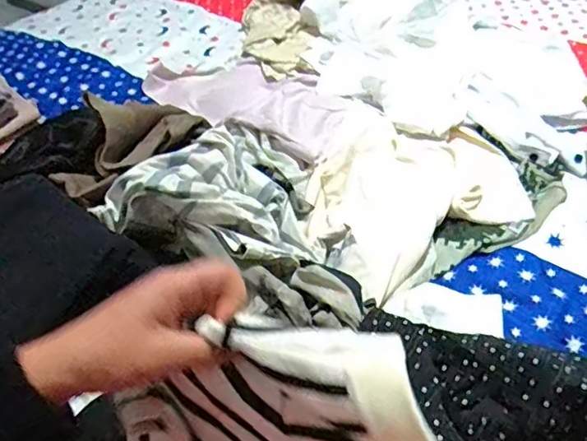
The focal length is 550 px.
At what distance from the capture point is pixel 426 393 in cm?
45.9

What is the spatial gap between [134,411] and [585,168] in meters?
0.664

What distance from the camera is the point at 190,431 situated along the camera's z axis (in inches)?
14.64

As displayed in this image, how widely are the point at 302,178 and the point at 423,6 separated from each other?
0.474 m

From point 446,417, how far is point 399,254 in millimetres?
239

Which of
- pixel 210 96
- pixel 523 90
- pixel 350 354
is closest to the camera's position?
pixel 350 354

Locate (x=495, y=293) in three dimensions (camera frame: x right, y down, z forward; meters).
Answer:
(0.234, 0.085, 0.644)

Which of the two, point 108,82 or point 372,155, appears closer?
point 372,155

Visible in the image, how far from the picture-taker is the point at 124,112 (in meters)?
0.785

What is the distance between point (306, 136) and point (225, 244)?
254 millimetres

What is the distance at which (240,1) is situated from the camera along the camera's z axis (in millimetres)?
1284

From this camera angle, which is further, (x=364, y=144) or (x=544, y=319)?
(x=364, y=144)

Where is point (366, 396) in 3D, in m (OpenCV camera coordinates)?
(0.039, 0.093, 0.294)

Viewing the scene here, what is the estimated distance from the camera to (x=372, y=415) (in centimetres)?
29.3

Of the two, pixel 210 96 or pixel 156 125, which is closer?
pixel 156 125

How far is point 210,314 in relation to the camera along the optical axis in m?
0.338

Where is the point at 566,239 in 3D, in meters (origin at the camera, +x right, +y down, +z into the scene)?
(0.338, 0.024, 0.685)

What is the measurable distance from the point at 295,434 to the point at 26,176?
657 millimetres

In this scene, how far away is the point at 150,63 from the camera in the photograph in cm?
111.7

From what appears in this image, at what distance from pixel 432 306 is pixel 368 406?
0.319 meters

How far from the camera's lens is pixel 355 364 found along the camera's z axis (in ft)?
0.989

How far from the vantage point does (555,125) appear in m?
0.823

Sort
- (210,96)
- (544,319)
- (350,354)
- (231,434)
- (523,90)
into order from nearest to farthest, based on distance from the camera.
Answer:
(350,354) → (231,434) → (544,319) → (523,90) → (210,96)
